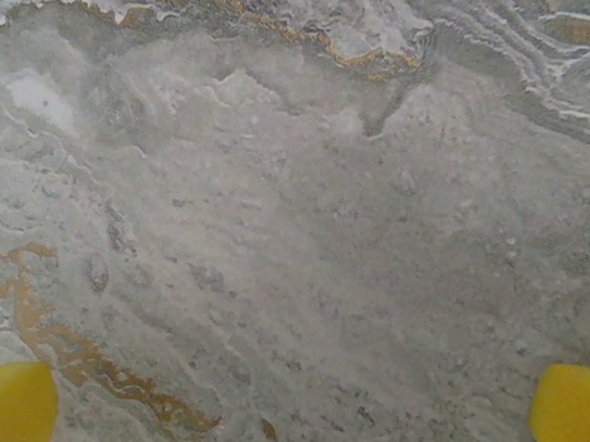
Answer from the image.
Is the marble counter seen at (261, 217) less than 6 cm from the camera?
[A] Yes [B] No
B
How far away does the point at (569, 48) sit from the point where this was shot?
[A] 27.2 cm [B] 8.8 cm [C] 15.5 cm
B
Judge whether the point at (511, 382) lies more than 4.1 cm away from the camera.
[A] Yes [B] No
A
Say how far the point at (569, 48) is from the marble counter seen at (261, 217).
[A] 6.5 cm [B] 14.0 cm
A
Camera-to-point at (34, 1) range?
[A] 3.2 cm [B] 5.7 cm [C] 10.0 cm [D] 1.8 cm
C
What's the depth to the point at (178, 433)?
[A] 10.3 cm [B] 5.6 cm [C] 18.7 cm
A
